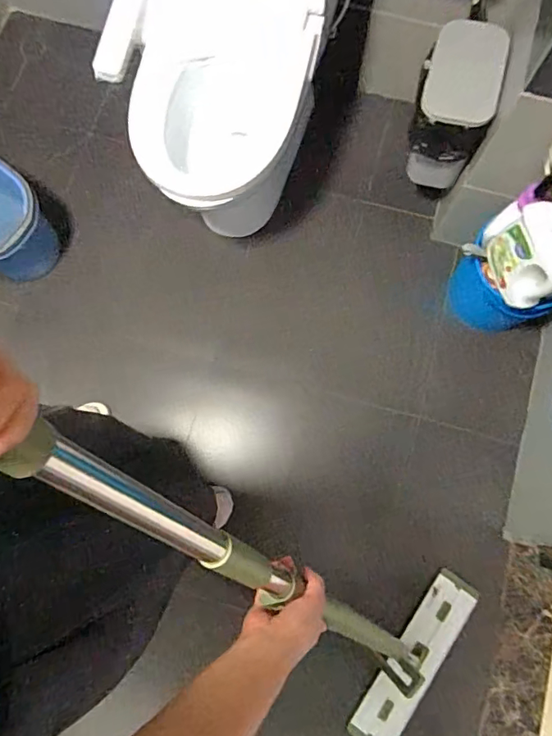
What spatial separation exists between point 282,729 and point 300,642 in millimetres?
959

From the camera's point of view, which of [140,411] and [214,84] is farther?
[140,411]

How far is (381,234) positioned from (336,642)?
1.136m

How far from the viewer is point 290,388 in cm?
153.7

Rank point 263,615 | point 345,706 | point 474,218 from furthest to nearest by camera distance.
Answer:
1. point 474,218
2. point 345,706
3. point 263,615

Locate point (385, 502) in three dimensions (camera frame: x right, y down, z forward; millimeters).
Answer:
(319, 392, 1427)

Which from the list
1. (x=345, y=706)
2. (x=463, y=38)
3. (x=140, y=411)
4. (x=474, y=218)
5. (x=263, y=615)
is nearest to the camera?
(x=263, y=615)

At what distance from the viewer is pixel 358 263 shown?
1.557m

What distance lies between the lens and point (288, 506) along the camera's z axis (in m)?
1.506

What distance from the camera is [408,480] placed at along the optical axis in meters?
1.427

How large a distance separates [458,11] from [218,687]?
1.460 meters

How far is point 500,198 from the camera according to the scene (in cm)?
130.5

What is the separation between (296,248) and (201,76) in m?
0.558

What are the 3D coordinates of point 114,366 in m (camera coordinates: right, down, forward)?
(-0.517, -0.002, 1.598)

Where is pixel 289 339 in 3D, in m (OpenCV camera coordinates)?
(0.048, -0.088, 1.571)

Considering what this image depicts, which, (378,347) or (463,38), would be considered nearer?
(463,38)

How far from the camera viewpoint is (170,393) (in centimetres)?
158.0

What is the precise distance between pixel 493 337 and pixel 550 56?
0.763 metres

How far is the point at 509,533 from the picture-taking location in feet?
4.192

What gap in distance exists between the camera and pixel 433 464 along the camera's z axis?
1.417 metres

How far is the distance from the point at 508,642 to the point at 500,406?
601mm

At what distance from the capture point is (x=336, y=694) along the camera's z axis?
3.917 feet

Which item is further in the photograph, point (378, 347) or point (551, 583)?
point (378, 347)
